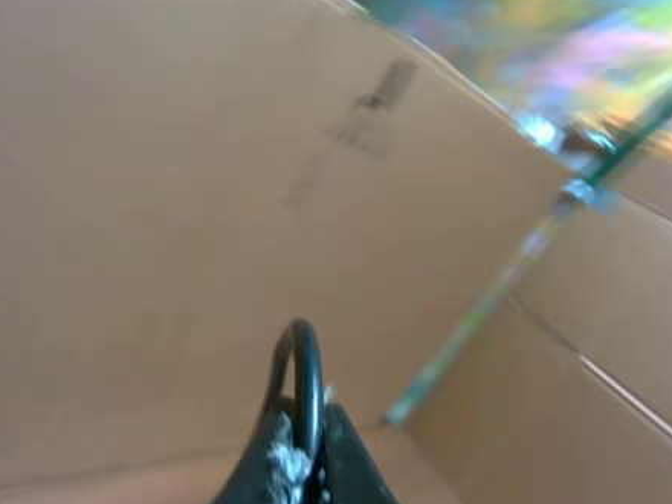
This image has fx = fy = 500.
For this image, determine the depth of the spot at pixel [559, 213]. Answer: 110.2 centimetres
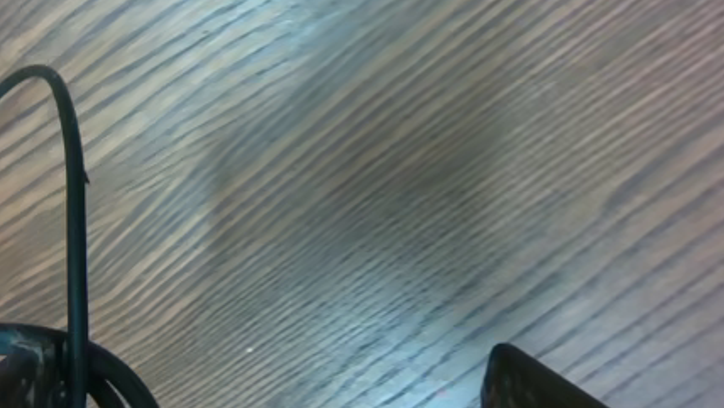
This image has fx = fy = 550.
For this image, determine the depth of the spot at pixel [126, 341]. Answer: 20.5 centimetres
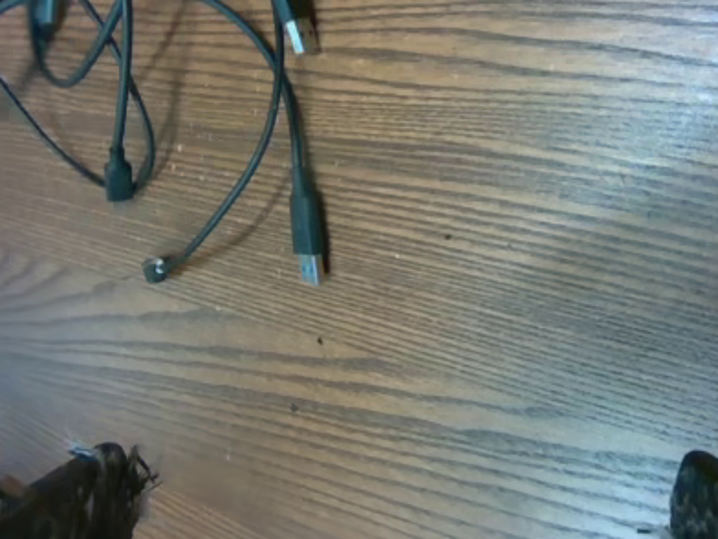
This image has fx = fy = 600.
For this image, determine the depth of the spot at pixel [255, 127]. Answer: 26.6 centimetres
